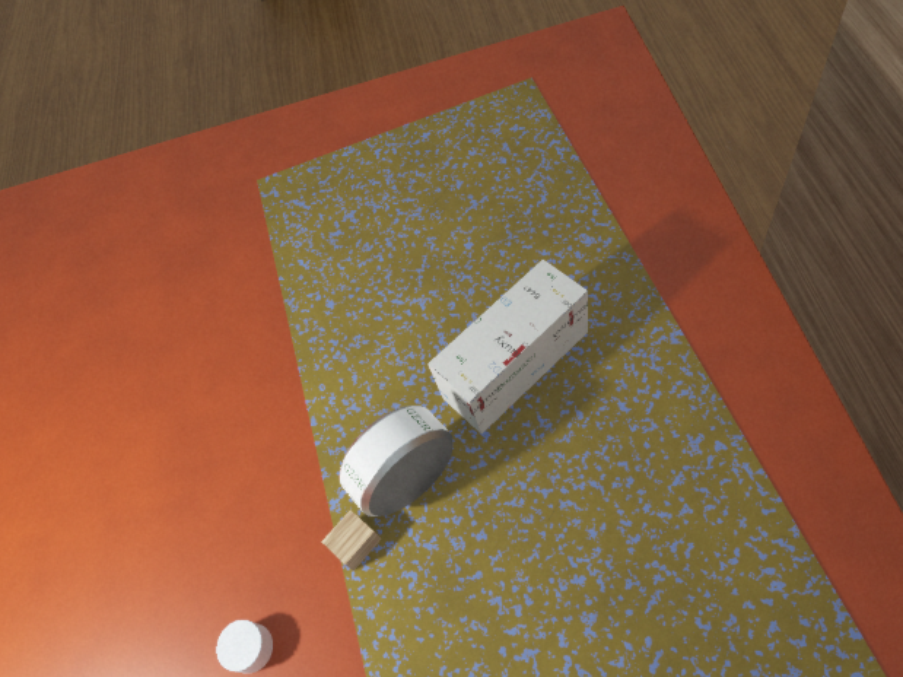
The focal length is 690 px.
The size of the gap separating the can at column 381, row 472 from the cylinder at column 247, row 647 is 11.1 cm.
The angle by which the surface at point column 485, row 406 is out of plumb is 0°.
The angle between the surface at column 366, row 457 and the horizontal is 22°.
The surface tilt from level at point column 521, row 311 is 0°.
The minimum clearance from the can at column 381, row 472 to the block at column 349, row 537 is 0.9 cm.
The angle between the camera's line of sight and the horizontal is 58°.
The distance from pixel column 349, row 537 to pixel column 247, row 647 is 10.2 cm.
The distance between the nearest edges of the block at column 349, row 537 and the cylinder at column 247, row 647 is 7.3 cm.
